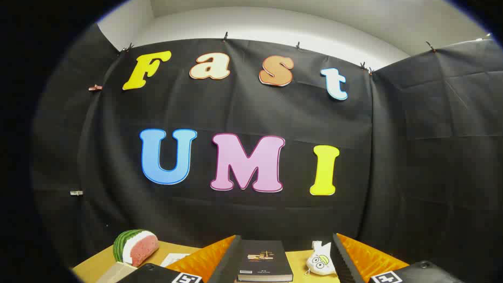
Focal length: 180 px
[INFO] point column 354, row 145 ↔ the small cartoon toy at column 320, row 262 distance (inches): 31.9
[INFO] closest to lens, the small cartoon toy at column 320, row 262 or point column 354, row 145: small cartoon toy at column 320, row 262
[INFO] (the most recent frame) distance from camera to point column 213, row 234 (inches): 32.3
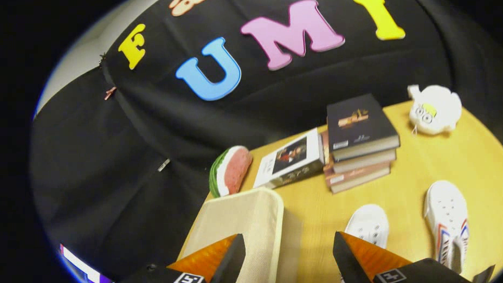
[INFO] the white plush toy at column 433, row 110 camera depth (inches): 11.8
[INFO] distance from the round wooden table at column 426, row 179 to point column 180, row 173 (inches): 51.6
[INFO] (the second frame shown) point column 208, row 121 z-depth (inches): 39.7
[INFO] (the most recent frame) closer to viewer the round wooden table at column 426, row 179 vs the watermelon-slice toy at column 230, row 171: round wooden table
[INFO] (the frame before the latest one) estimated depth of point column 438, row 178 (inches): 18.9
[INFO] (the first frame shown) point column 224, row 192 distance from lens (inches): 34.4
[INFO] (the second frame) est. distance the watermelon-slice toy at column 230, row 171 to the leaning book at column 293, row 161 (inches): 10.2
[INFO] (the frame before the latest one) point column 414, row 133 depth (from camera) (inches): 27.2
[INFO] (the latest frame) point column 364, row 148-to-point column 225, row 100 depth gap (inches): 22.3
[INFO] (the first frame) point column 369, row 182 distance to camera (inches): 37.2
